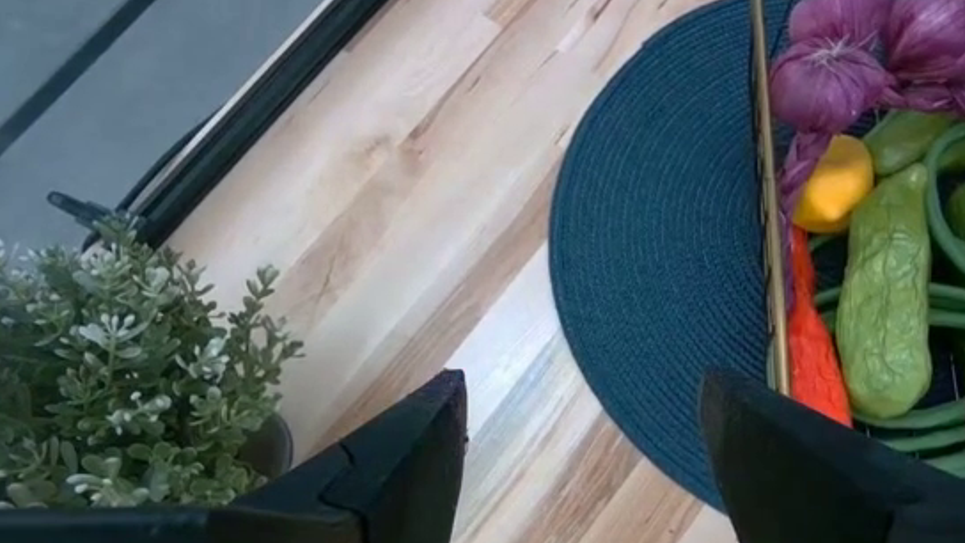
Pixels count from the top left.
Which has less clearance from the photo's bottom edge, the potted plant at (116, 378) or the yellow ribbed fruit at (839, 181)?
the potted plant
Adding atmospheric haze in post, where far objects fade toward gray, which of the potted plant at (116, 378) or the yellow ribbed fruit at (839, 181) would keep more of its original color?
the potted plant
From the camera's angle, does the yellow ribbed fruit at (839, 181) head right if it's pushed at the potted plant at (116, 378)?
no
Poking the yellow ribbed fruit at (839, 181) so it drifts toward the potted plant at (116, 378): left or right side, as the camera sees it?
right
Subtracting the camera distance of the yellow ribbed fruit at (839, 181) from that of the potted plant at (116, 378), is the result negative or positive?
negative
